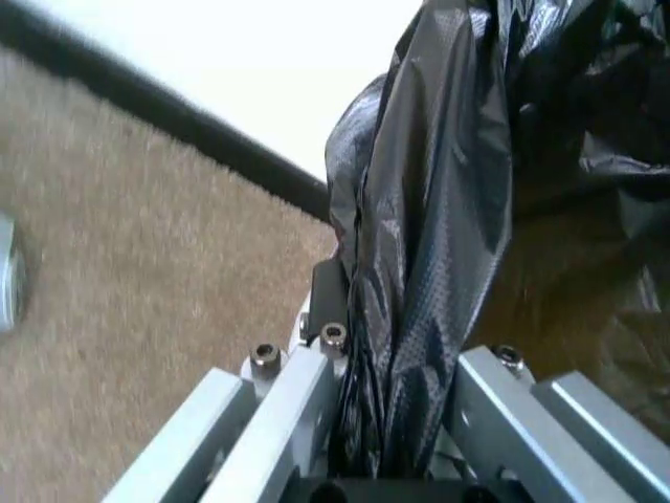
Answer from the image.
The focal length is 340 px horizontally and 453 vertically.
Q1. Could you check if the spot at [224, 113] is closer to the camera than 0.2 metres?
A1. No

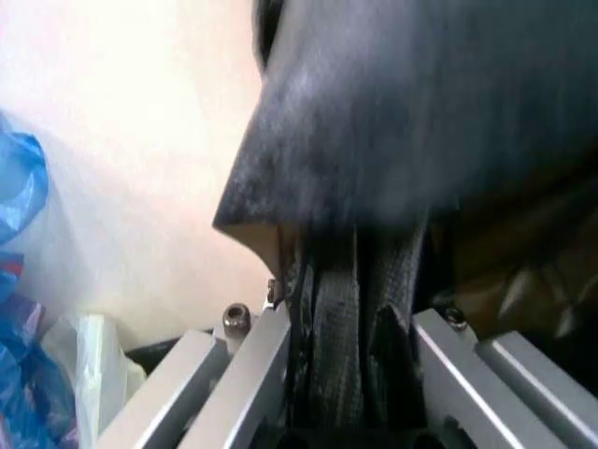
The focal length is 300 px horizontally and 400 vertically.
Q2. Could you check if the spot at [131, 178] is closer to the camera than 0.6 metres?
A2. Yes

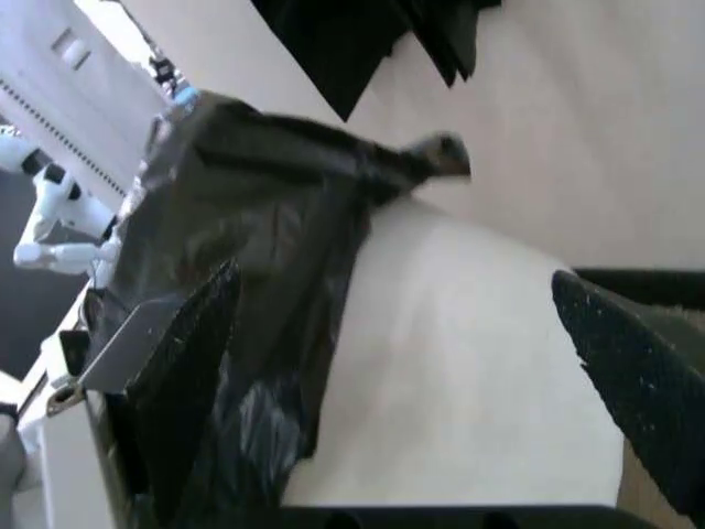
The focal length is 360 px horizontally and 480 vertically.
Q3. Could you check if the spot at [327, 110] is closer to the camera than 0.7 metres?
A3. Yes

